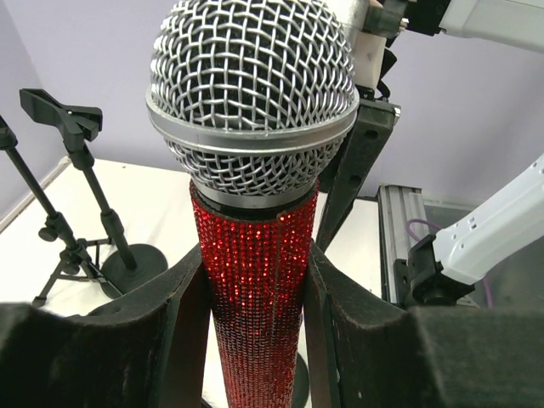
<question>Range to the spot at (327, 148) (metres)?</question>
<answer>I'd estimate 0.076 metres.</answer>
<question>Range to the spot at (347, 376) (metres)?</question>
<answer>I'd estimate 0.060 metres.</answer>
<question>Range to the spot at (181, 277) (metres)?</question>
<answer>I'd estimate 0.100 metres.</answer>
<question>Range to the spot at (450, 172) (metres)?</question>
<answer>I'd estimate 0.697 metres.</answer>
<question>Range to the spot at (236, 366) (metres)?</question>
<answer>I'd estimate 0.140 metres.</answer>
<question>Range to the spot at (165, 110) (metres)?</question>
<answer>I'd estimate 0.070 metres.</answer>
